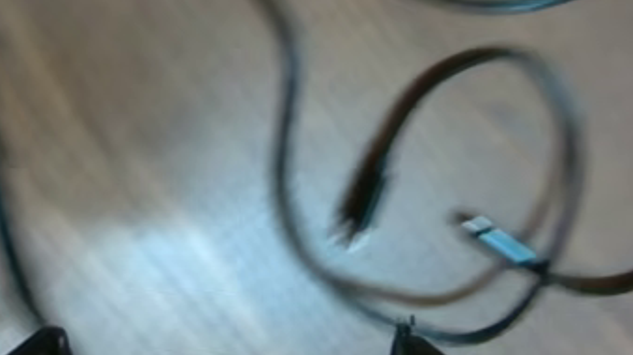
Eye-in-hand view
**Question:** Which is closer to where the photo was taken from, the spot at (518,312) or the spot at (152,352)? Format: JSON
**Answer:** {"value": "spot at (152,352)"}

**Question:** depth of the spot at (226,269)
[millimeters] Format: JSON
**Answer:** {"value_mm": 212}

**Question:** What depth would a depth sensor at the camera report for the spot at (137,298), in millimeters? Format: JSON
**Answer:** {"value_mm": 203}

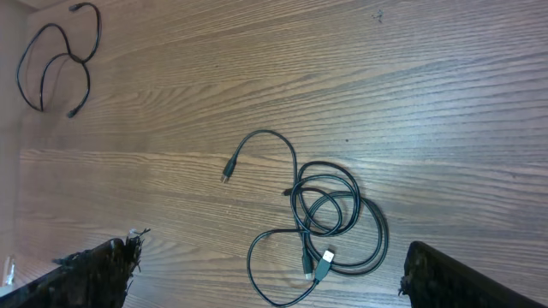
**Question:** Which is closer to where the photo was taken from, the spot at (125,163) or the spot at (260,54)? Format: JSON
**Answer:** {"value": "spot at (260,54)"}

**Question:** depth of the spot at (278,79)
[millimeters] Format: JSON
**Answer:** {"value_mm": 423}

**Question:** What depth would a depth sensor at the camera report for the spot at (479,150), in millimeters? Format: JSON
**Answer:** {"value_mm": 310}

